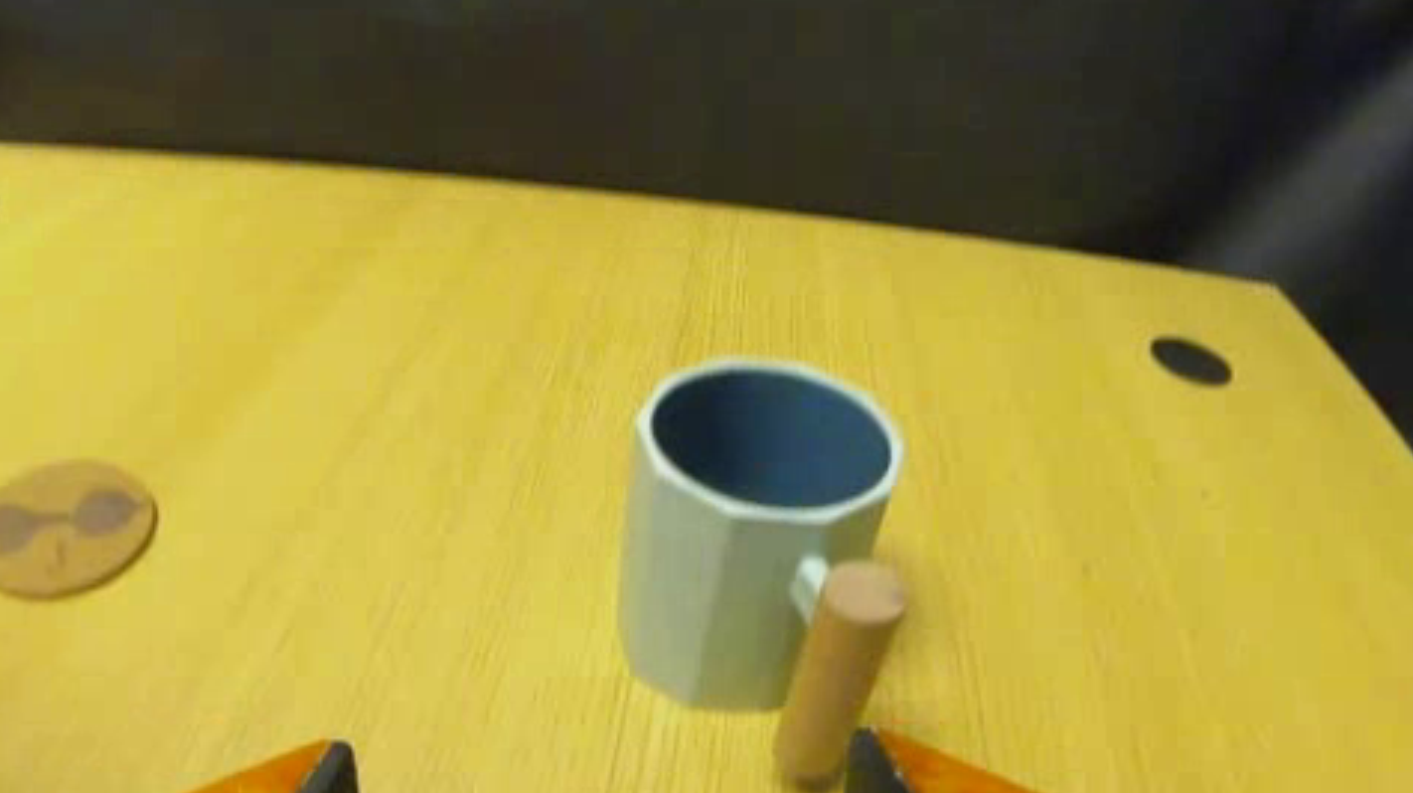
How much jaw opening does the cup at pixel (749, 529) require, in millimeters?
About 70mm
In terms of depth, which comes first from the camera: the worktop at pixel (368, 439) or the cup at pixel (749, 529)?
The cup
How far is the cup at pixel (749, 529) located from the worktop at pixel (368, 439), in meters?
About 0.223m
